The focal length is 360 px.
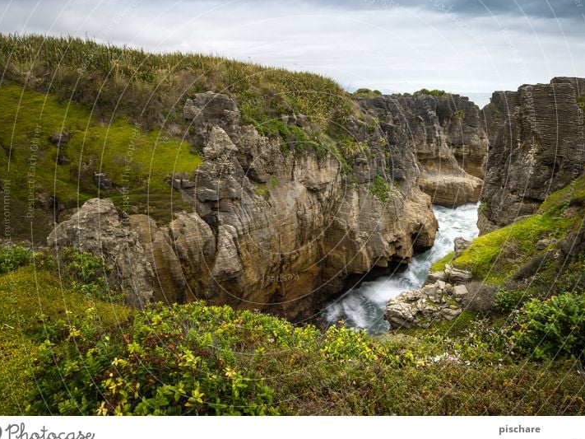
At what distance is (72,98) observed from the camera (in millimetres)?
15857

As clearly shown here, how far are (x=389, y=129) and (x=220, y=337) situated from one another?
2636 centimetres

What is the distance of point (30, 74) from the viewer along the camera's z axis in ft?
51.2

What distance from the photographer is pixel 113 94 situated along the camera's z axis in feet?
54.0

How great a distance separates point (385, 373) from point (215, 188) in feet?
35.9

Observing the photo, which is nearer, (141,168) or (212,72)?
(141,168)

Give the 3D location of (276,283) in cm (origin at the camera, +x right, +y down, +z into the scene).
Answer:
(-81, 335, 1886)

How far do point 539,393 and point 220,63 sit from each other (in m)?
20.8

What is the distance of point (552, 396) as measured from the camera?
542cm

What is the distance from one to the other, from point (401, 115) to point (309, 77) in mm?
15692

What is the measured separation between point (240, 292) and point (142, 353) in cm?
1083

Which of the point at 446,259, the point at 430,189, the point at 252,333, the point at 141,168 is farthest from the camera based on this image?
the point at 430,189

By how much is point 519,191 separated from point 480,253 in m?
7.14

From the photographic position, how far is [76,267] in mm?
8965

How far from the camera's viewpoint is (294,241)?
1932 cm

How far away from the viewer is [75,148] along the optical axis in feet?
46.8

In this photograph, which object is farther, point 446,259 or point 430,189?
point 430,189

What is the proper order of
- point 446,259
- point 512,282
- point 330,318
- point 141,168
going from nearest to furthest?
point 512,282, point 141,168, point 446,259, point 330,318

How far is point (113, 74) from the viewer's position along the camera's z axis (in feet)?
55.7

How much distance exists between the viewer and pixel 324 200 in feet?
70.4

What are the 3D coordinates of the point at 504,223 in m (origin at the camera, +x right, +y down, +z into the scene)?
(11.54, 0.22, 19.55)

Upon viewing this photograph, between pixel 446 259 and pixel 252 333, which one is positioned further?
pixel 446 259

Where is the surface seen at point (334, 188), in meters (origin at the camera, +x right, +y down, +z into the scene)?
(2.63, -1.96, 22.52)
